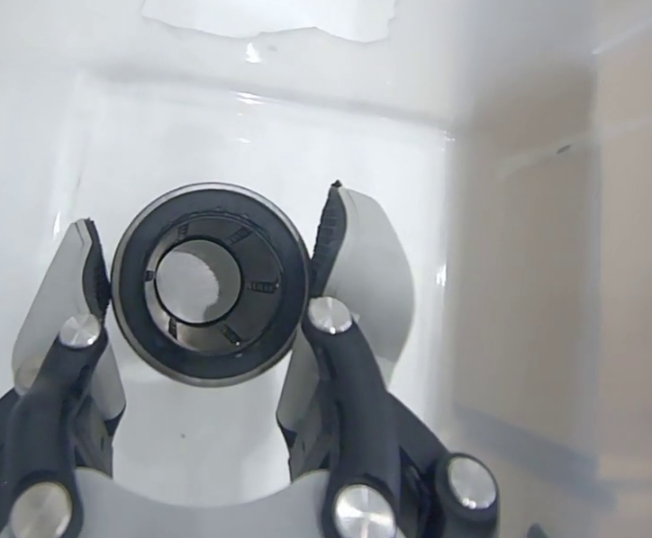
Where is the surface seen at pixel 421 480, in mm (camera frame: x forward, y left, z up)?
(80, -15, -35)

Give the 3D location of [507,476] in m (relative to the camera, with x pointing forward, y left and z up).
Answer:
(0.165, -0.060, -0.069)

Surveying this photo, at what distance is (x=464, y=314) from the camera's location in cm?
19.6

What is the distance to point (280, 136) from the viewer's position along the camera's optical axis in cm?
18.3

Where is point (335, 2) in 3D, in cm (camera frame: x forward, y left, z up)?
(19.0, -0.6, 12.2)

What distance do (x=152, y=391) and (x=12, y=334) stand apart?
2.31 inches

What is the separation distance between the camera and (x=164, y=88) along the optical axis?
0.17 metres

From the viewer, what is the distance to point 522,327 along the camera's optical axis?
16.7 centimetres

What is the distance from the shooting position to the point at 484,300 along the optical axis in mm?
186

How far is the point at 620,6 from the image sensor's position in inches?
4.90

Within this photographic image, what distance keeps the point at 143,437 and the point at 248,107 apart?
0.466 ft

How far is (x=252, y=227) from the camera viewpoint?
0.11m

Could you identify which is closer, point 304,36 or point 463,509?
point 463,509

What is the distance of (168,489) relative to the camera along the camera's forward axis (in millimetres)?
167

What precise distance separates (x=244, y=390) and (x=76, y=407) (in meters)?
0.11

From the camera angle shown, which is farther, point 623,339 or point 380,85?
point 380,85

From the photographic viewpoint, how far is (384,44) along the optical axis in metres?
0.15

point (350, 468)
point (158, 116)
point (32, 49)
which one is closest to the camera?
point (350, 468)

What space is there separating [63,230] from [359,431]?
0.460ft

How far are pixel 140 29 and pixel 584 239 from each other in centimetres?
16.1

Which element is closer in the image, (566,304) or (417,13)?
(417,13)

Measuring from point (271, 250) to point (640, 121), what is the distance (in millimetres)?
110

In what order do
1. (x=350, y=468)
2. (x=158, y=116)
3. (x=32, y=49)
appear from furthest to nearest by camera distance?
(x=158, y=116), (x=32, y=49), (x=350, y=468)
